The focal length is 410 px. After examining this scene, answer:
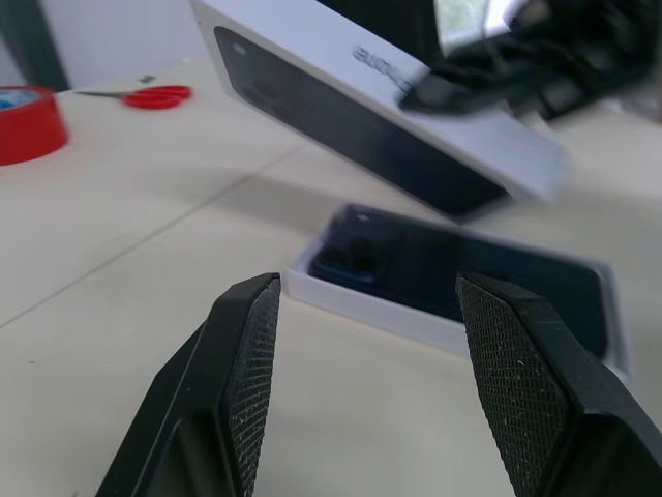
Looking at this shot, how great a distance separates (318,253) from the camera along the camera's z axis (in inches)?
9.45

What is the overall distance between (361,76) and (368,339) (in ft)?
0.425

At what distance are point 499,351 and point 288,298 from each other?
0.563 ft

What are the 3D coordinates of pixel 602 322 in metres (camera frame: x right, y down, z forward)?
(0.137, 0.037, 0.203)

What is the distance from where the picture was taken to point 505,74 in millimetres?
166

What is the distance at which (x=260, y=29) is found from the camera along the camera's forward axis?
17.1 cm

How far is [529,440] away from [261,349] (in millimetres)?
50

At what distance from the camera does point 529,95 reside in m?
0.175

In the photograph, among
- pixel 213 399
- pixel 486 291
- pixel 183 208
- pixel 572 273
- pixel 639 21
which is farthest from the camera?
pixel 183 208

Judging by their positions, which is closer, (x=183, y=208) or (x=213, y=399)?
(x=213, y=399)

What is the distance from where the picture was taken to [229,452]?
0.061 meters

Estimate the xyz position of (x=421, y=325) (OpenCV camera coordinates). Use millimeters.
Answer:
(46, 39, 210)

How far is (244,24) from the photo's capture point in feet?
0.559

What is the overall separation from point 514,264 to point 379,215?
0.088m

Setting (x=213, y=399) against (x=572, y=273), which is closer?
(x=213, y=399)

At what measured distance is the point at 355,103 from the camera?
0.186 m

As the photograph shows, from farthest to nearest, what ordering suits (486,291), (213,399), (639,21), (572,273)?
(572,273)
(639,21)
(486,291)
(213,399)

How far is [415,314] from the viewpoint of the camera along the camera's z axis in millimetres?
208

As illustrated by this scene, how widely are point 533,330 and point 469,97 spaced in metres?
0.129

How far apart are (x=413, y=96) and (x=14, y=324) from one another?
0.792 ft

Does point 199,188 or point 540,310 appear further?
point 199,188

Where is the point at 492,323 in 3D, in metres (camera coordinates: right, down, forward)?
(0.033, 0.015, 0.082)

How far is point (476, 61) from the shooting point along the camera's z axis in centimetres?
17.0
